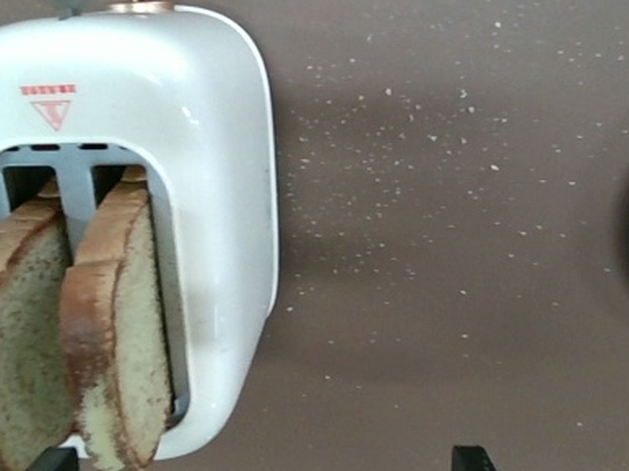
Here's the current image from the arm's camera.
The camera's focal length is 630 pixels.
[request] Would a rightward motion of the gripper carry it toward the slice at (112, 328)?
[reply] No
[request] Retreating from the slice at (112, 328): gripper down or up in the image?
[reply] Down
